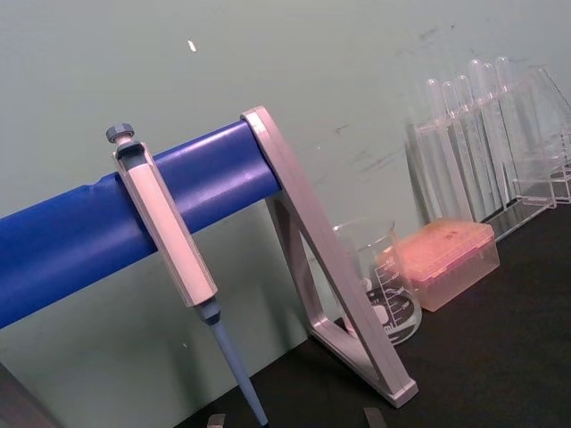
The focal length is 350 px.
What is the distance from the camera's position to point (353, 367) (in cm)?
37.2

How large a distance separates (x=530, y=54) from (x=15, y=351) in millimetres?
858

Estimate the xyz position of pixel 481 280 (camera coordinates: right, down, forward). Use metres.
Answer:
(0.251, 0.093, 0.451)

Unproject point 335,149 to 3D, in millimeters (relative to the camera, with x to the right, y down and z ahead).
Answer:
(67, -81, 481)

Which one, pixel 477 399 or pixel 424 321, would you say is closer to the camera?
pixel 477 399

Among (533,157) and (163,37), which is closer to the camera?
(163,37)

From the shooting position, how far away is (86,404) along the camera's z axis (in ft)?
1.207

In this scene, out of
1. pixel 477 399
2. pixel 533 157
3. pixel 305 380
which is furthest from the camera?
pixel 533 157

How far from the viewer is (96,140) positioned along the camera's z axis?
0.369m

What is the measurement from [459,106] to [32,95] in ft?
1.818

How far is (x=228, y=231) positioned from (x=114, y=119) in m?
0.174

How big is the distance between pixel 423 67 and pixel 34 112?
0.505 metres

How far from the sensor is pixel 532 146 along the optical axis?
58.7 cm

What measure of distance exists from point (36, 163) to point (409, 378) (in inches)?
16.60

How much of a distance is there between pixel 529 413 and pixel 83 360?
0.415 m

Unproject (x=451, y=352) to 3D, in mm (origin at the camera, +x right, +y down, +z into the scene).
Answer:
(171, 150, 364)

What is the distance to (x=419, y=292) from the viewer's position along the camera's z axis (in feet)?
1.399

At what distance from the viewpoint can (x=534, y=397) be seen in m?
0.296

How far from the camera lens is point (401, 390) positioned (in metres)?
0.327

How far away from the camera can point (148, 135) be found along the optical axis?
389mm

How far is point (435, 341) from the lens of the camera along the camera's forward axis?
384 mm

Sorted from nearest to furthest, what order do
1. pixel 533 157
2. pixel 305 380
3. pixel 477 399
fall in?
pixel 477 399 → pixel 305 380 → pixel 533 157
